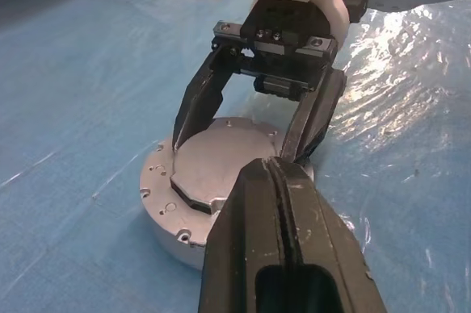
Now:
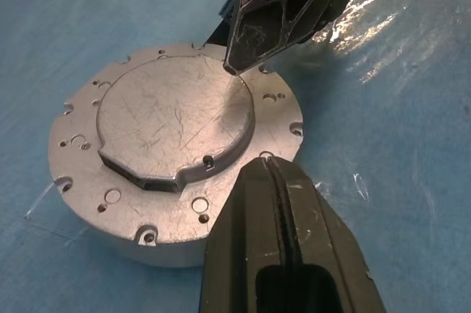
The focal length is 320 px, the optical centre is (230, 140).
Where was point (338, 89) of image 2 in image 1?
[325, 142]
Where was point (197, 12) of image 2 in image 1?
hidden
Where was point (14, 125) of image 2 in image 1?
[89, 131]
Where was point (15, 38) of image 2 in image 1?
[93, 62]
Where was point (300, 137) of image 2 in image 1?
hidden
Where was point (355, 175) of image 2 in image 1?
hidden
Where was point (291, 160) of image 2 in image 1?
hidden
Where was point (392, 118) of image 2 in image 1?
[358, 170]
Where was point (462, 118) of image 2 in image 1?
[411, 177]
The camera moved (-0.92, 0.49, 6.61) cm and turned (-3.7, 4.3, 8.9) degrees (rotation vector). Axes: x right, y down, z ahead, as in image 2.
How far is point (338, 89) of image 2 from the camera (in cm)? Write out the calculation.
Same point in image 1: (325, 142)
Lens distortion: small
Corrected for the turn = (325, 142) rotated by (3.7, -4.3, -8.9) degrees = (297, 109)
Shift in x = 297 - 338 = -41 px
Pixels from centre = 297 - 230 = 67 px
Depth = (focal length * move right - pixels from centre * move ahead) / shift = (320 * (-0.92) - 67 * 6.61) / (-41) = (-294.4 - 442.87) / (-41) = -737.27 / (-41) = 18.0 cm
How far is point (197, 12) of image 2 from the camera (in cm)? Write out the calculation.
Same point in image 1: hidden, so can't triangulate
Depth by eye ~ 25.8 cm
